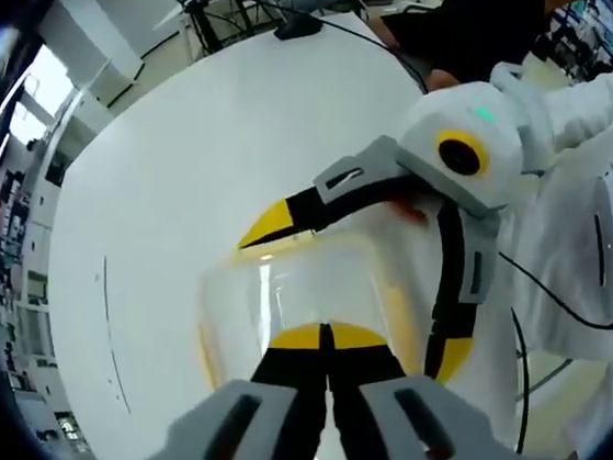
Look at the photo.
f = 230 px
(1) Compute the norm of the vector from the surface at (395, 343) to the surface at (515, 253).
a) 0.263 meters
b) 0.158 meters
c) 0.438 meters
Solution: b
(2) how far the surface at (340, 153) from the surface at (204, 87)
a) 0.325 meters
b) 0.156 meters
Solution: a
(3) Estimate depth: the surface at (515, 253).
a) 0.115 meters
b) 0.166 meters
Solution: b
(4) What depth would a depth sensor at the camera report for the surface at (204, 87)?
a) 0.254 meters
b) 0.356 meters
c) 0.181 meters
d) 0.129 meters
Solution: b
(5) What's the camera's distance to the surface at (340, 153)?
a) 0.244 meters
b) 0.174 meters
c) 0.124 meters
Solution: a
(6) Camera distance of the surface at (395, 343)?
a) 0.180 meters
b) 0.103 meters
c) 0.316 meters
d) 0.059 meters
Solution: a
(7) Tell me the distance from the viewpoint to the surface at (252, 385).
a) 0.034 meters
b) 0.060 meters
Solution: b
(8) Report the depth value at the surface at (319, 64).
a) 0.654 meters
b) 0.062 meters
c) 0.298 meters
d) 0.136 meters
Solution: c
